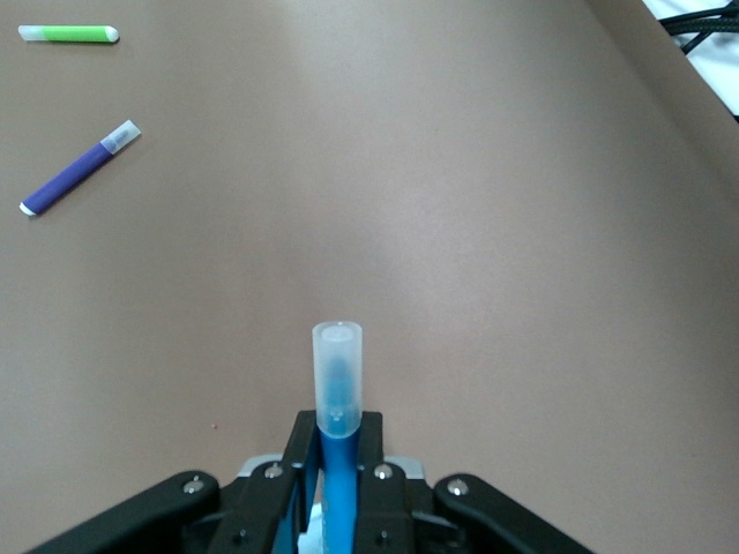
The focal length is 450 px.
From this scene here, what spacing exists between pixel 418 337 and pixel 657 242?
17.8 cm

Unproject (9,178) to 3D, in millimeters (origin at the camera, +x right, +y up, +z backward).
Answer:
(-369, 102, -451)

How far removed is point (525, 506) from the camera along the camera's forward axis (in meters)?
0.27

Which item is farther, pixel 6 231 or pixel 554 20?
pixel 6 231

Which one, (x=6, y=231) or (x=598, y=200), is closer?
(x=598, y=200)

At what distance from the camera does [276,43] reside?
0.45 metres

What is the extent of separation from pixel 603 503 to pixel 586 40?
1.179 ft

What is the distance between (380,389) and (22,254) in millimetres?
361

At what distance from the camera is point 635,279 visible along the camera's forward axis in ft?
0.99

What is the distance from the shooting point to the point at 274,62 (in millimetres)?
440

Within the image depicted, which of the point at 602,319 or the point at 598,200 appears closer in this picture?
the point at 602,319

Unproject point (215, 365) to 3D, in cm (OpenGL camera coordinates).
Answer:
(-11.9, -6.5, -33.7)

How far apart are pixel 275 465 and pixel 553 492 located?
215 mm

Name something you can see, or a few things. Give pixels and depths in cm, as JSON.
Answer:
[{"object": "blue marker", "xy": [340, 375], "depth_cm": 14.3}]

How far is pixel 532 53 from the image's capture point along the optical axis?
384 millimetres

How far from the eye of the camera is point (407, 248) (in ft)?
1.12

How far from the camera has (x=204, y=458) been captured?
31.3 cm

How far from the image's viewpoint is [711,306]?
0.29 m
